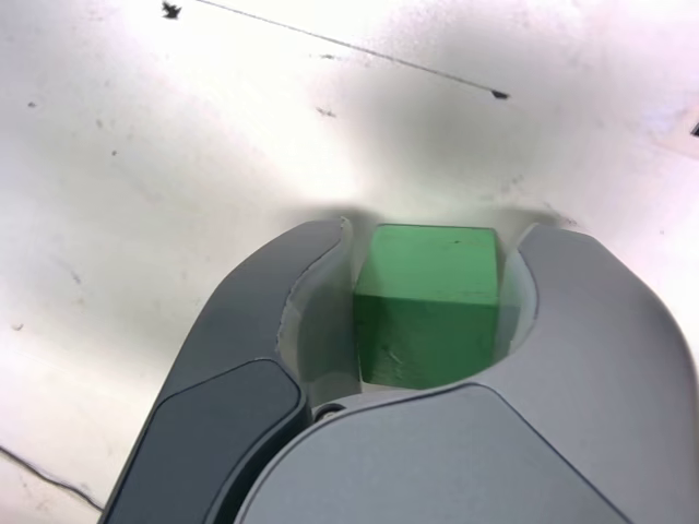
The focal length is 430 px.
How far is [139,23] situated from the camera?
0.132m

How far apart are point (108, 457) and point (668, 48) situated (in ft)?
1.296

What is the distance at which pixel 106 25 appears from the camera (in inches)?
5.30

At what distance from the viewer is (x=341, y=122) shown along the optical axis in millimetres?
136

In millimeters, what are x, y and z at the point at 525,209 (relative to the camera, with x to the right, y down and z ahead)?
(59, -17, 138)

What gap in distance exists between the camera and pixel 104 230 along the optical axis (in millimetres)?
186

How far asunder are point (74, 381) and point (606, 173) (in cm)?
30.4

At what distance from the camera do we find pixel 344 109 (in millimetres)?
133

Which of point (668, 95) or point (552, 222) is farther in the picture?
point (552, 222)

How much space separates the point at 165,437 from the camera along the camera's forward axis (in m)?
0.066

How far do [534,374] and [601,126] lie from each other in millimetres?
91

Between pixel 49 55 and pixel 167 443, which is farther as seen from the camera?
pixel 49 55

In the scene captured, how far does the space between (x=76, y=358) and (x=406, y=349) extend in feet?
0.721

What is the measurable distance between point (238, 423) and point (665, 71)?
5.17 inches

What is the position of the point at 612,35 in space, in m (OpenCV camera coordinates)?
(0.068, -0.058, 0.107)

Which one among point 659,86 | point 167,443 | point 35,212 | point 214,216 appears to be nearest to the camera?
point 167,443

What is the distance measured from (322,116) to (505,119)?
0.182 feet

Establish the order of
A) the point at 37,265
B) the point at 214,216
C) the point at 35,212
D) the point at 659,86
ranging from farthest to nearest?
the point at 37,265
the point at 35,212
the point at 214,216
the point at 659,86

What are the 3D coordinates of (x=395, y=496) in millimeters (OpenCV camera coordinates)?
(6, 28, 51)

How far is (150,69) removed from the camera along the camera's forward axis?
0.140 meters

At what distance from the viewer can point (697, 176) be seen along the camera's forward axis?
4.78 inches

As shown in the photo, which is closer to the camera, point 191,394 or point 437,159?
point 191,394

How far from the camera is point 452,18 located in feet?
0.370
